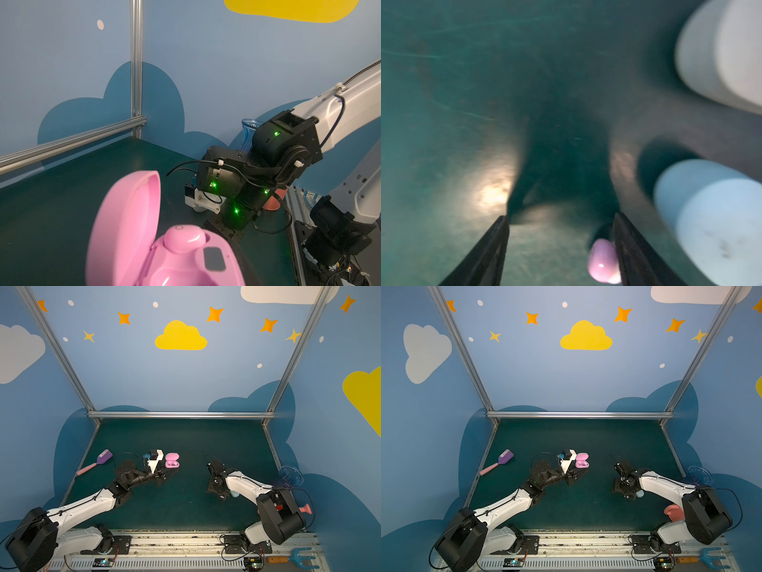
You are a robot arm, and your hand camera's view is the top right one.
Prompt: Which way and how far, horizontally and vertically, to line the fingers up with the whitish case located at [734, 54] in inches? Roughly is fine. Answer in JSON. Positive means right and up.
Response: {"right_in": 2, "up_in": 3}

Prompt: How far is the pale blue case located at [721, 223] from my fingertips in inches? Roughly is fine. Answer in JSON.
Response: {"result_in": 3}

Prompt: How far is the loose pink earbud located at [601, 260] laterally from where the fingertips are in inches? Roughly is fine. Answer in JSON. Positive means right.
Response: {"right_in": 1}

